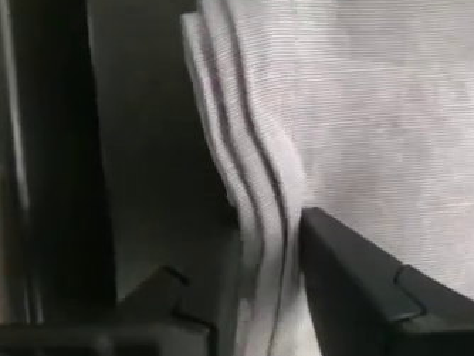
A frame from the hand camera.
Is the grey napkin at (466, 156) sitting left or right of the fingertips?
From what I can see, right.
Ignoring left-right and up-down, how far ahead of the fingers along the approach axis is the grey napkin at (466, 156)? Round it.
1cm in the pointing direction.
